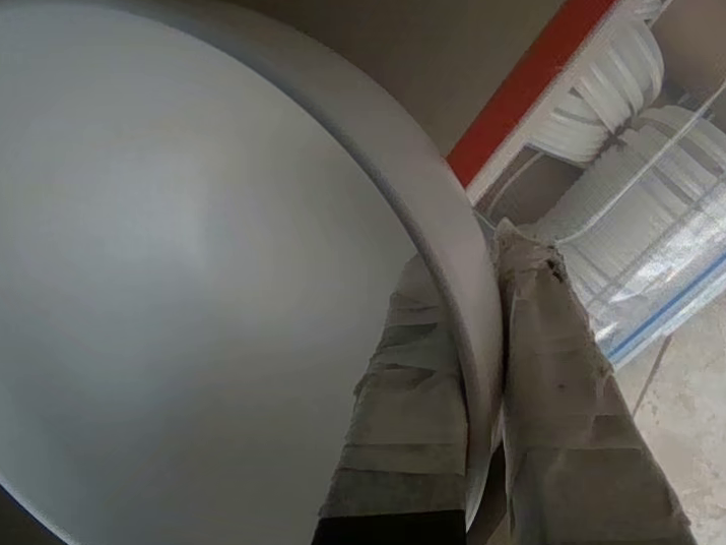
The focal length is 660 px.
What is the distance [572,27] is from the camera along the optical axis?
14.6 cm

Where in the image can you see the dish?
[127, 280]

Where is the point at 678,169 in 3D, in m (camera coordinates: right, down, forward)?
(0.167, -0.055, 0.330)

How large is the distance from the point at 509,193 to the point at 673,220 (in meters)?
0.097

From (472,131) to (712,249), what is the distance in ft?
0.700

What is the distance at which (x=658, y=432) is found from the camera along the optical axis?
2.145 ft

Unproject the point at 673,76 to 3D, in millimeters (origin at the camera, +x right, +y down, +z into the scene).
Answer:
(169, -107, 340)

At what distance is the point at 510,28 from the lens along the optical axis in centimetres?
16.1

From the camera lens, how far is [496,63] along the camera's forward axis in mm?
165

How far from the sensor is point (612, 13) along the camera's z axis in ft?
0.469

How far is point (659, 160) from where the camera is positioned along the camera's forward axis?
13.26 inches

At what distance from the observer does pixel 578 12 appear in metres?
0.145

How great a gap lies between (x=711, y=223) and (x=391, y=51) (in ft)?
0.724

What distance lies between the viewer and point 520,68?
15.5cm
